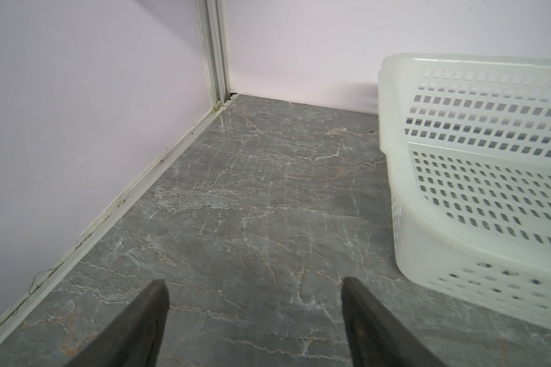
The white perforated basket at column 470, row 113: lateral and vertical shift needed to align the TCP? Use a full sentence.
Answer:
Aligning the claw with the white perforated basket in the gripper frame takes 27.0cm right and 2.2cm up.
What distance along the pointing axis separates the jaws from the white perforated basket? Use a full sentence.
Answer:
The along-axis distance from the fingertips to the white perforated basket works out to 20.2cm.
